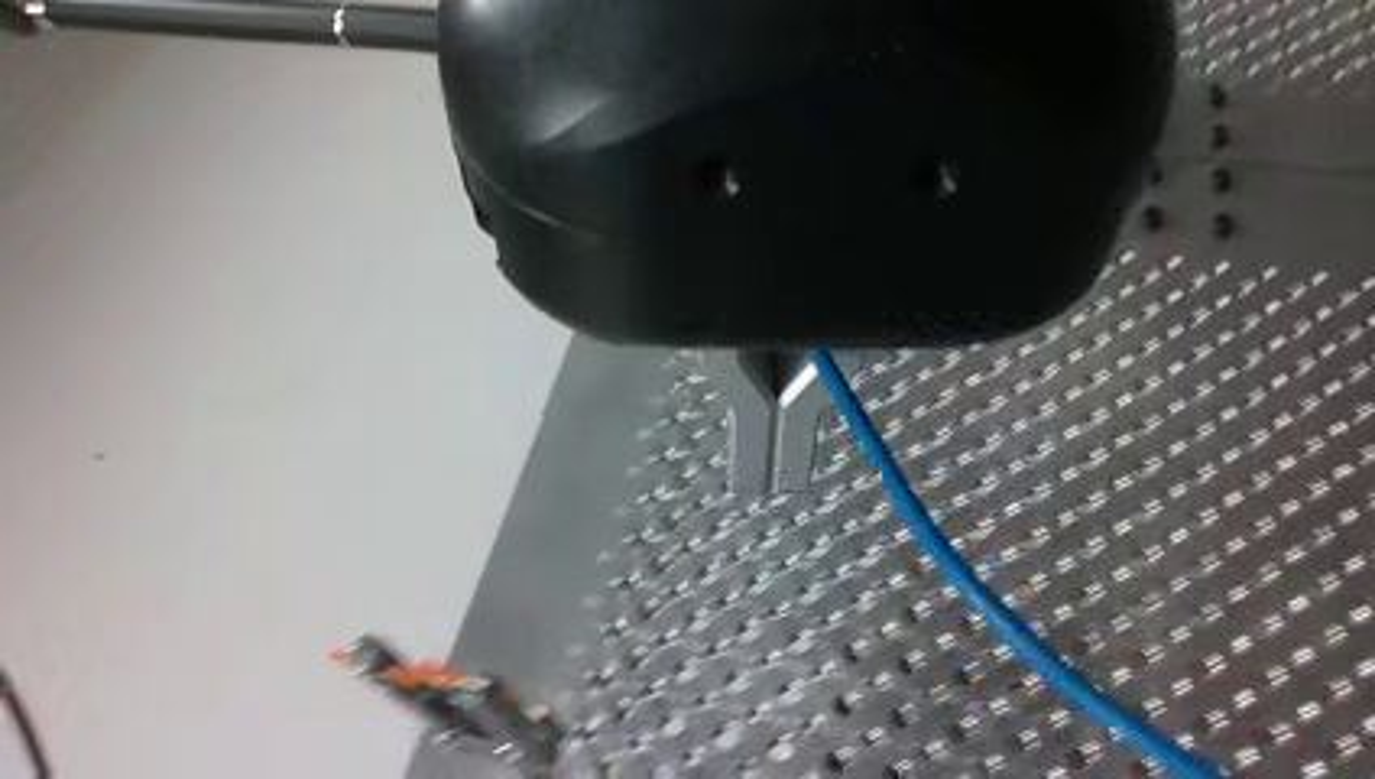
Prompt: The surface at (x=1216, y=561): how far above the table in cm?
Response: 0.0 centimeters.

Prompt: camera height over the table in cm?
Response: 35.5 centimeters.

